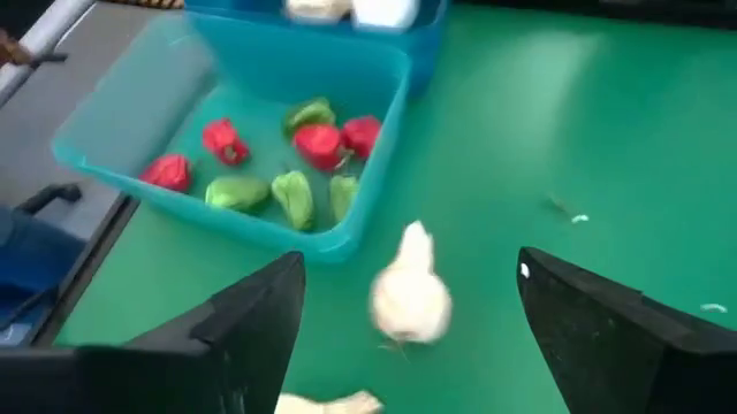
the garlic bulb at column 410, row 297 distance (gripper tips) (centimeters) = 10.1
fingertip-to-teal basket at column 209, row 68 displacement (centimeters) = left: 13.5; up: 5.6; forward: 21.2
